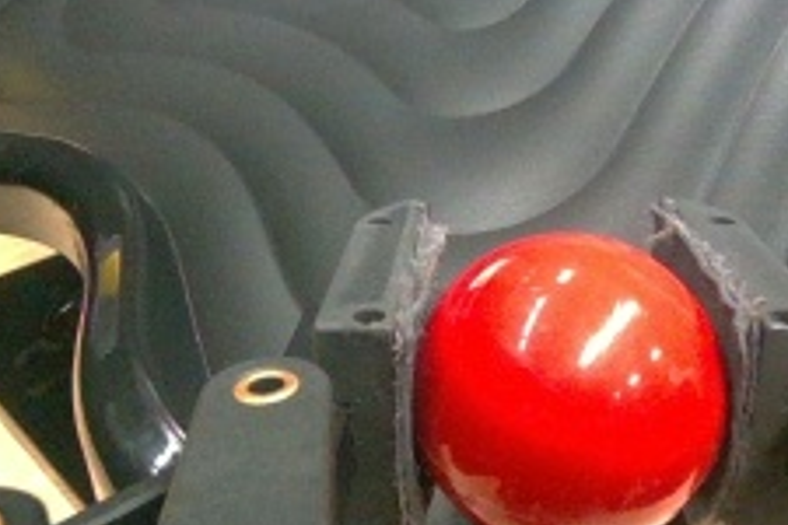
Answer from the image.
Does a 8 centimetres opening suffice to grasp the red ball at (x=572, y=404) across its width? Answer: Yes
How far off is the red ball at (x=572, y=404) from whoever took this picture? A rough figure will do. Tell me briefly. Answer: In camera coordinates, the red ball at (x=572, y=404) has a depth of 7 centimetres.
